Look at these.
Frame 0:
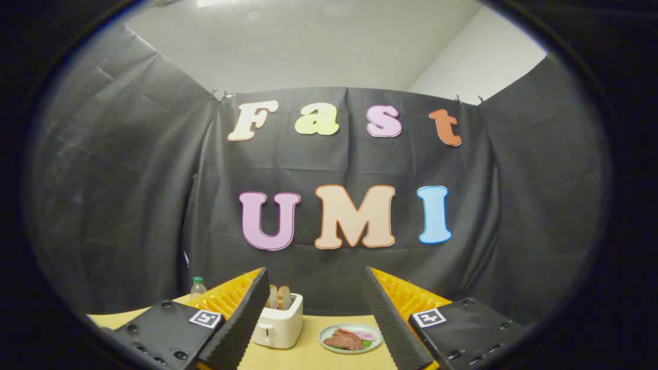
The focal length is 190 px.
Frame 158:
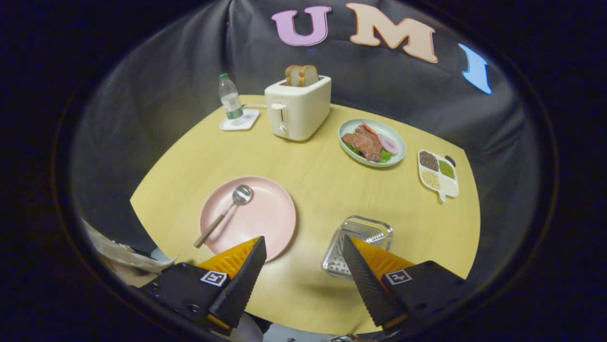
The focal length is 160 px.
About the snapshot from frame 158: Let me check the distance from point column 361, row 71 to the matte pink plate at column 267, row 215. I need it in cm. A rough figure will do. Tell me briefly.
67 centimeters
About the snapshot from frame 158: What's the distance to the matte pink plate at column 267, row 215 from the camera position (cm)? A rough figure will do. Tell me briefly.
I'd estimate 30 centimeters.
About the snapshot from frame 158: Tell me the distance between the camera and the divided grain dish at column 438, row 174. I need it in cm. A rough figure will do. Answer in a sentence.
The camera is 33 centimeters from the divided grain dish at column 438, row 174.
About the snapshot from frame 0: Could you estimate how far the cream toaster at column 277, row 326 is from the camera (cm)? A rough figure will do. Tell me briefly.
35 centimeters from the camera.
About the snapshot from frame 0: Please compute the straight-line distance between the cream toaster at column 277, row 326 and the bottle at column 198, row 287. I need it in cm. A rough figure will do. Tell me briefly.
That's roughly 26 centimeters.
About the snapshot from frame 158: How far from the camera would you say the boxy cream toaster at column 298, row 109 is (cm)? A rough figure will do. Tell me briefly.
I'd estimate 35 centimeters.
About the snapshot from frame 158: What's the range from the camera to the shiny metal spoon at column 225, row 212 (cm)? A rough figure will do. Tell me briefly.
29 centimeters, roughly.
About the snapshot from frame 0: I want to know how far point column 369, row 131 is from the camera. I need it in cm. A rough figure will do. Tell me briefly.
Roughly 92 centimeters.
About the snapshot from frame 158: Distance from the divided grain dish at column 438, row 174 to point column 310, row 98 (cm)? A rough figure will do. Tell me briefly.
My estimate is 43 centimeters.
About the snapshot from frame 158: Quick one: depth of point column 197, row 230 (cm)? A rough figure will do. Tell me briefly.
Maybe 29 centimeters.
